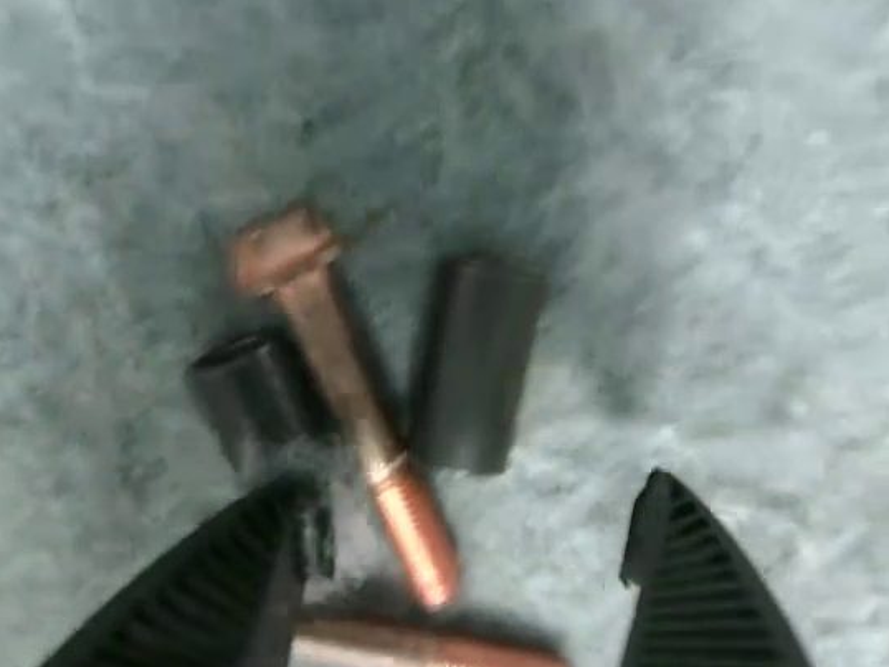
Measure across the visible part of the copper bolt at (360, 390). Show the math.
Real size ≈ 6.8 cm
Edge pixels: (263, 221), (457, 557)
Size in pixels = √((457 - 263)² + (557 - 221)²) = 388 px
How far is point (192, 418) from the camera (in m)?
0.131
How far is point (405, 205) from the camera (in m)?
0.124
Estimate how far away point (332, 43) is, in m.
0.117
